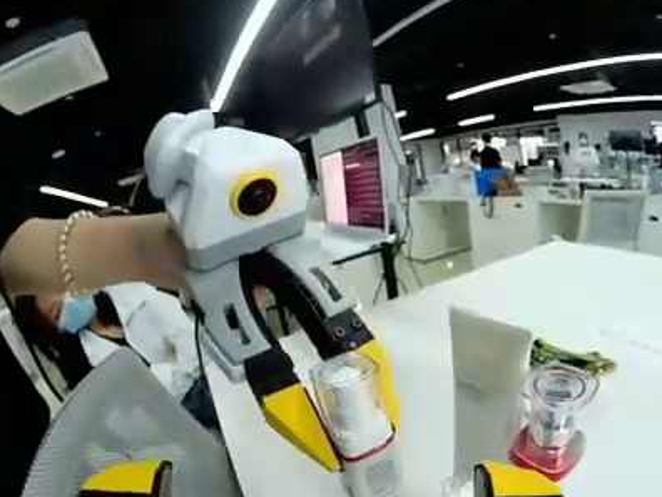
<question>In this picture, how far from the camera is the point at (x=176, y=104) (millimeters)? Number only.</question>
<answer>4018</answer>
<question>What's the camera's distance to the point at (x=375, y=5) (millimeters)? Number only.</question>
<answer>2870</answer>
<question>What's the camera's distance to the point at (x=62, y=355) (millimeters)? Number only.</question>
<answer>726</answer>
